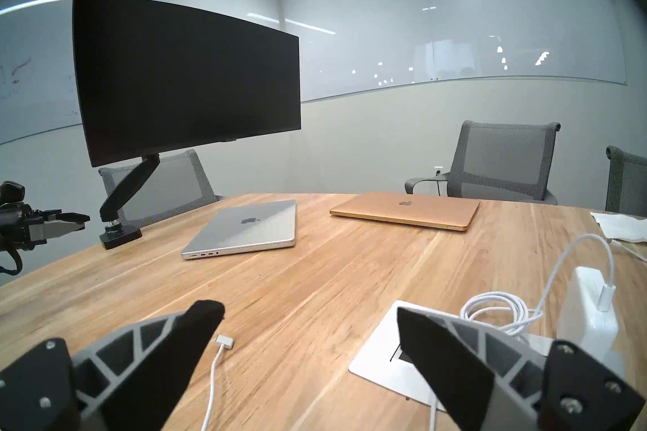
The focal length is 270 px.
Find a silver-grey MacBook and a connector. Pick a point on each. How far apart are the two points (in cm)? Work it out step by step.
Silver-grey MacBook: pixel (259, 226), depth ≈ 59.8 cm
Connector: pixel (222, 340), depth ≈ 28.6 cm
Gap across the image ≈ 13.4 cm
Depth gap = 59.8 - 28.6 = 31.2 cm
Distance = √(gap across the image² + depth gap²) = √(13.4² + 31.2²) = 34.0 cm
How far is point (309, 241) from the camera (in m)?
0.529
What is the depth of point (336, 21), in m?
2.250
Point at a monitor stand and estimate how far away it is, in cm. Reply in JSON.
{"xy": [117, 234], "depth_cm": 66.9}
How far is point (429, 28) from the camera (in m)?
1.852
